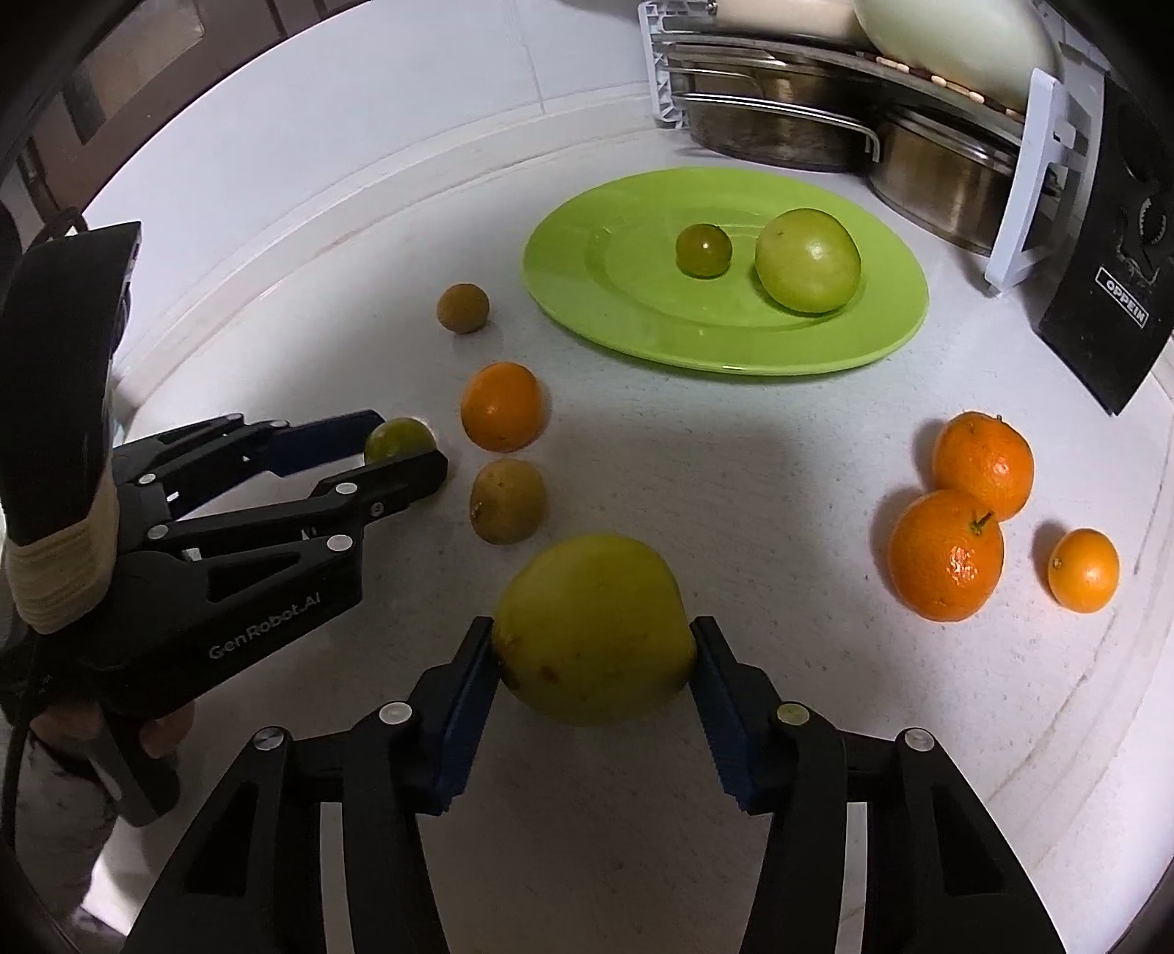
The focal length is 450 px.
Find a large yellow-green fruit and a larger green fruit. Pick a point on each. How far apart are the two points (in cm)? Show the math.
Large yellow-green fruit: at (593, 641), depth ~ 9.2 cm
Larger green fruit: at (805, 256), depth ~ 15.3 cm
Difference in the image plane ~ 15.9 cm
Depth difference = 15.3 - 9.2 = 6.1 cm
Total distance = sqrt(difference in the image plane**2 + depth difference**2) = sqrt(15.9**2 + 6.1**2) = 17.0 cm
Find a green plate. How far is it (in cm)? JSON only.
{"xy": [601, 269], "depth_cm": 21.9}
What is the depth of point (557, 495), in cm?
16.2
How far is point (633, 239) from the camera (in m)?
0.234
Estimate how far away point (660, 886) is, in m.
0.094
